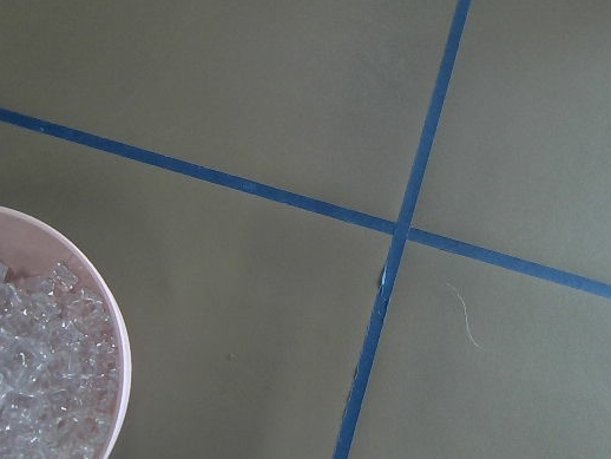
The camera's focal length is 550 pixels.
Given pixel 148,329 and pixel 538,2, return the one closer to the camera. Answer: Pixel 148,329
Give an estimate of the distance between pixel 471,281 and pixel 538,2. Use centimeters. Answer: About 24.3 cm
Quick one: depth of pixel 471,281 (centimeters)? Answer: About 40.5 cm
How far back from the lens is pixel 37,177 (centimeters)? Answer: About 41.7 cm
